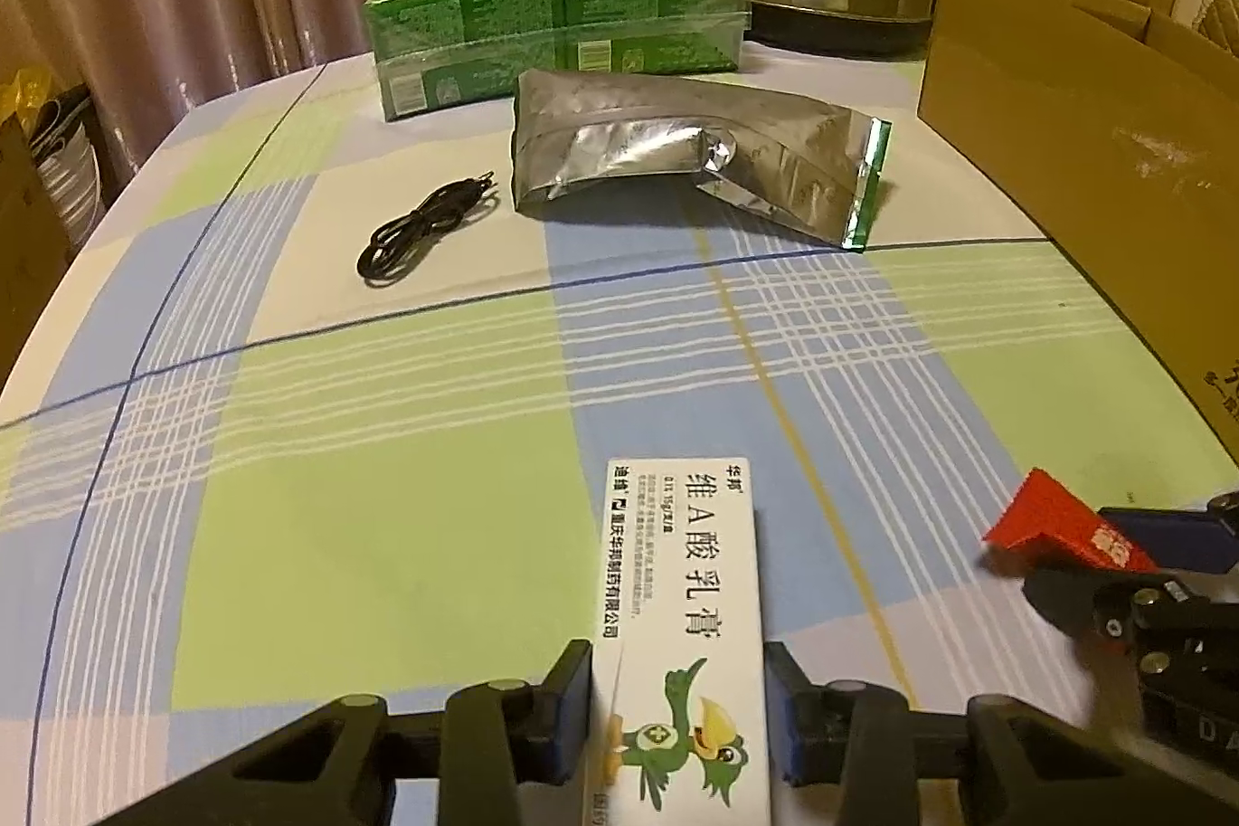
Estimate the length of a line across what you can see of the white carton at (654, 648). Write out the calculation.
True span ≈ 3.6 cm
Edges: (594, 648), (761, 648)
Span in pixels = 761 − 594 = 167 px
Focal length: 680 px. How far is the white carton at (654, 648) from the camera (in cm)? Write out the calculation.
Depth = focal length × true span / span in pixels = 680 × 3.6 / 167 = 14.7 cm
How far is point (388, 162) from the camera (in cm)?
34.7
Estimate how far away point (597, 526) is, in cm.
20.0
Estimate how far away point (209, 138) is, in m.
0.406
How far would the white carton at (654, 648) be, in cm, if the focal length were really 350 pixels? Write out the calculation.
Depth = focal length × true span / span in pixels = 350 × 3.6 / 167 = 7.5 cm
